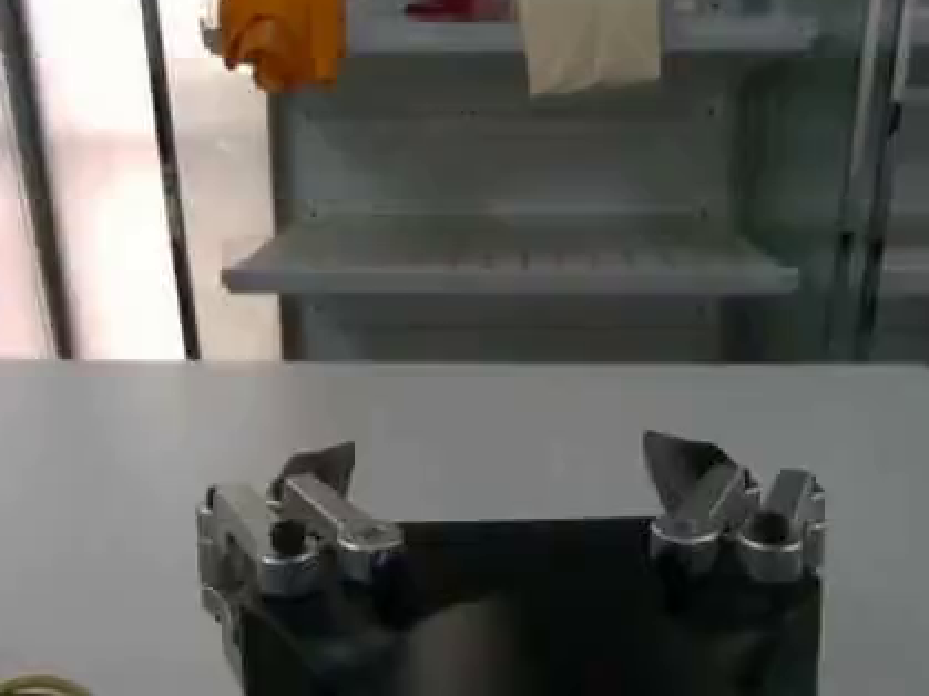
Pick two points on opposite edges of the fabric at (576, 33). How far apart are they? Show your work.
Physical size ≈ 19.2 cm
Edge pixels: (524, 39), (659, 26)
Size in the image = √((659 − 524)² + (39 − 26)²) = 136 px
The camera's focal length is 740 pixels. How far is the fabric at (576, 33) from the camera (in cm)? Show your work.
Depth = focal length × physical size / size in the image = 740 × 19.2 / 136 = 104.5 cm
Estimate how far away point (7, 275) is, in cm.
188.4
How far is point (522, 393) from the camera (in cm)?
55.4
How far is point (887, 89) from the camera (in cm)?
94.4
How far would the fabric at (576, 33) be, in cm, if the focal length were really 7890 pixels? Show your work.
Depth = focal length × physical size / size in the image = 7890 × 19.2 / 136 = 1113.9 cm
